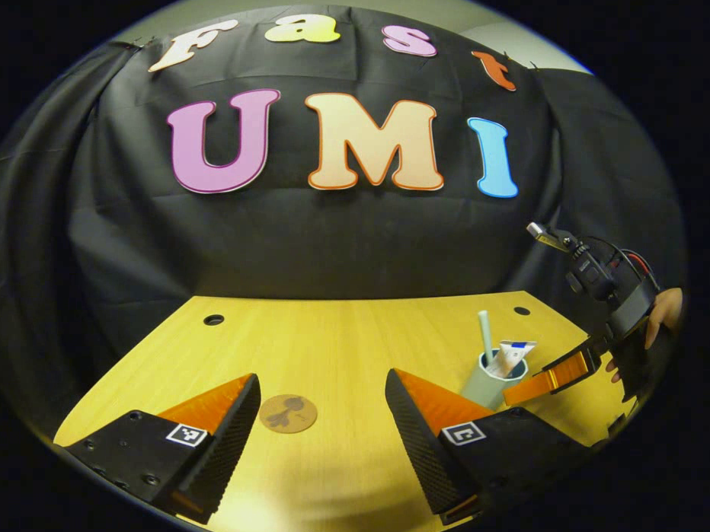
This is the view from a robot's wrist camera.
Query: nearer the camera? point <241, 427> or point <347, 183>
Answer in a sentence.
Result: Between point <241, 427> and point <347, 183>, the one more in the foreground is point <241, 427>.
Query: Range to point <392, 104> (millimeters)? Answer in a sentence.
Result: The distance between the camera and point <392, 104> comes out to 514 mm.
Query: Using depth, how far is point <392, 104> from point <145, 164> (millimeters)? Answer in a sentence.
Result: Going straight from point <392, 104> to point <145, 164> covers 697 mm.
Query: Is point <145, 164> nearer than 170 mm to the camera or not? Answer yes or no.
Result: no
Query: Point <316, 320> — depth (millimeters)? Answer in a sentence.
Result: The photo places point <316, 320> at a depth of 559 mm.
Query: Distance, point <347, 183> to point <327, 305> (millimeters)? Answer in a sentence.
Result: The distance of point <347, 183> from point <327, 305> is about 359 mm.
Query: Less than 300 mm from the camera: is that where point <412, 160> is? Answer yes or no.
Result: no
